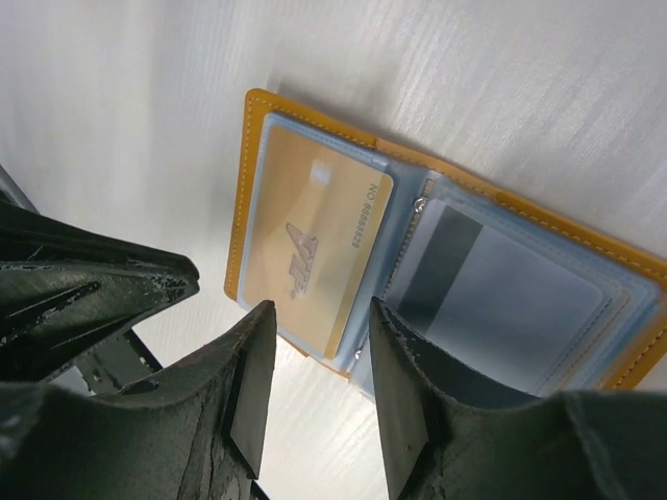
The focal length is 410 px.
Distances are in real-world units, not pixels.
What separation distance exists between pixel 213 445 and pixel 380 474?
15.1 centimetres

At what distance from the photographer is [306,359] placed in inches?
7.94

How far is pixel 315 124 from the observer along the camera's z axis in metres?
0.150

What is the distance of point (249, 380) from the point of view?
0.308ft

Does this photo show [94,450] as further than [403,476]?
No

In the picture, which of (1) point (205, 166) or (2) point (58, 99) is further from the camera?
(2) point (58, 99)

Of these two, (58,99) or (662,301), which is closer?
(662,301)

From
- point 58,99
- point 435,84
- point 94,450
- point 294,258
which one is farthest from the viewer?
point 58,99

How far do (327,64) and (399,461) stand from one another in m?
0.131

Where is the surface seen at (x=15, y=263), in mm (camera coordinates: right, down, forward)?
(-105, 3, 133)

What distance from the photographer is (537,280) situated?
0.384ft

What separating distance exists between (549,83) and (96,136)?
0.275 meters

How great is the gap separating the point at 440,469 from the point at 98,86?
0.288 m

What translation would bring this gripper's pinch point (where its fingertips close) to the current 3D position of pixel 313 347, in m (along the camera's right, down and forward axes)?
(-0.005, 0.020, 0.026)

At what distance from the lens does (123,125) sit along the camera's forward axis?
0.812 ft

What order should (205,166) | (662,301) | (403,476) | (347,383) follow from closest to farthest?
(403,476), (662,301), (347,383), (205,166)

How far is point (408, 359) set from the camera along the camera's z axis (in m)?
0.091

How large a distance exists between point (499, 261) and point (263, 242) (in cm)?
9.7

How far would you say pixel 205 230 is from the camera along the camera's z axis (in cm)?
22.5

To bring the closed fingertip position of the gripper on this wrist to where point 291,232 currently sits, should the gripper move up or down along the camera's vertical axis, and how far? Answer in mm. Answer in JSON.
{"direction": "up", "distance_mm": 28}

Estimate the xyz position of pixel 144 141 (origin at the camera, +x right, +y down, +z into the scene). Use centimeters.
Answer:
(-11.1, -6.6, 23.8)

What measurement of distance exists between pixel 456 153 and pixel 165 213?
0.183m

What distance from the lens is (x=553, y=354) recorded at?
0.394ft

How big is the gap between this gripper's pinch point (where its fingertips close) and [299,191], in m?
0.045

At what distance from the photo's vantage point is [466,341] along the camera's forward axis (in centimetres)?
13.6

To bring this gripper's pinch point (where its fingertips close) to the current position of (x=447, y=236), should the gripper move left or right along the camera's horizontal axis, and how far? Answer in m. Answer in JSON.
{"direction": "right", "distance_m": 0.040}

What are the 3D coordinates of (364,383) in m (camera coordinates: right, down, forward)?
(0.013, 0.053, 0.167)
